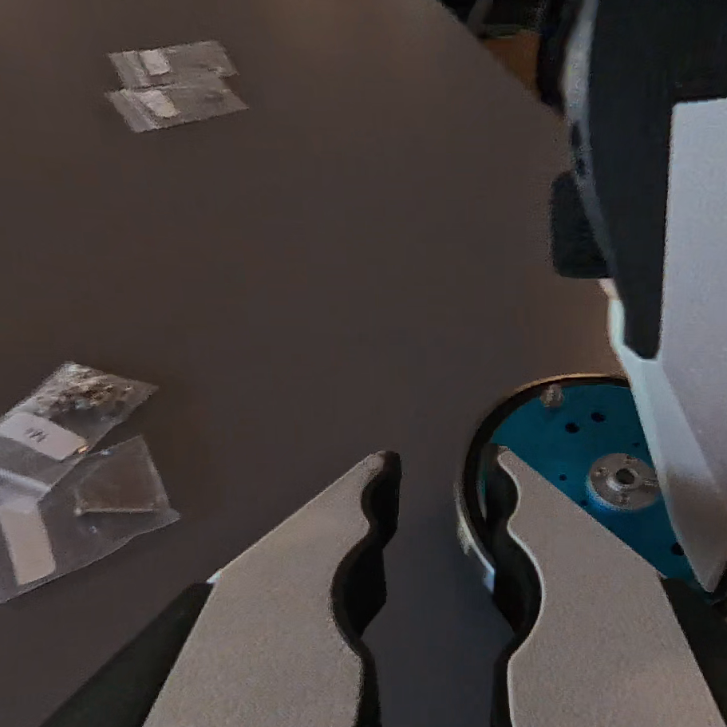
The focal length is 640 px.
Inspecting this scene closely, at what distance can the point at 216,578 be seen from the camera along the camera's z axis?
0.315 ft

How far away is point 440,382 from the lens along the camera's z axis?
0.245 meters

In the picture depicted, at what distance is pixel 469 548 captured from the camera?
0.544ft

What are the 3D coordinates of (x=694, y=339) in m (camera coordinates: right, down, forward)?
(0.061, -0.004, 0.115)

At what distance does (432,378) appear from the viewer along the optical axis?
24.7 cm

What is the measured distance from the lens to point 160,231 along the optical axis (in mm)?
319

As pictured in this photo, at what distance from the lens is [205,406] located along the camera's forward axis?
0.783 ft

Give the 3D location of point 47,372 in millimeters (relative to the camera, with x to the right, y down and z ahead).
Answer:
(-111, 7, 254)

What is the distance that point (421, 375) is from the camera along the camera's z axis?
24.8cm

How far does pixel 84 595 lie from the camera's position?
0.184 meters

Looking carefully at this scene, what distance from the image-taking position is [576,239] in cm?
14.2
